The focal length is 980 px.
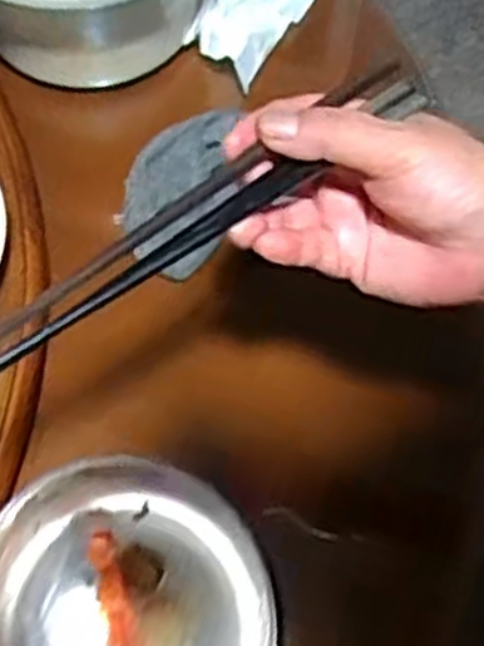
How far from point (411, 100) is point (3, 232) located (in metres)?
0.268

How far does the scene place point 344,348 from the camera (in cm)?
60.4

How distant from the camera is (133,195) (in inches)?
25.46

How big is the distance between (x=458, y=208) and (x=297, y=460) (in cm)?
30.6

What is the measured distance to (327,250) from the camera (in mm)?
416

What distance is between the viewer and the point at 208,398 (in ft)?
2.041

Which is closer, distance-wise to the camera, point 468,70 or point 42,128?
point 42,128

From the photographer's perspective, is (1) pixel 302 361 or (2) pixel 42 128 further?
(2) pixel 42 128

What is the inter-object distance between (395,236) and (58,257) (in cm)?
33.0

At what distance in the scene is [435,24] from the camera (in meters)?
1.608

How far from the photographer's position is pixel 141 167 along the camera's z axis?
65.7 centimetres

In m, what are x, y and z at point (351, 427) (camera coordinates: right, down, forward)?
(0.070, 0.067, 0.640)

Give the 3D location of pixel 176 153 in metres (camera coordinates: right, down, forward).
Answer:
(-0.044, -0.111, 0.644)

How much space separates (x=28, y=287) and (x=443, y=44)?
118.2 cm

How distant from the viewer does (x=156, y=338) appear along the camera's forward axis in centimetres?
59.0

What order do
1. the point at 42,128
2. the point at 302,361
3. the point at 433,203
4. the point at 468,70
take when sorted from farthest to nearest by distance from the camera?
the point at 468,70 > the point at 42,128 > the point at 302,361 > the point at 433,203

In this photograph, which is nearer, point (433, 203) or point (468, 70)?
point (433, 203)

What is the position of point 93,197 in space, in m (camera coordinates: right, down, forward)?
(-0.105, -0.089, 0.688)

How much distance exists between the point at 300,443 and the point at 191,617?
24.0cm

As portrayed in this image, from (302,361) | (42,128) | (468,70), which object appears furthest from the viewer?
(468,70)

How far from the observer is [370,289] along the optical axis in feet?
1.385

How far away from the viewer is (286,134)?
39.0cm

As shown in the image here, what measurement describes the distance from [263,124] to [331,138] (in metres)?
0.028
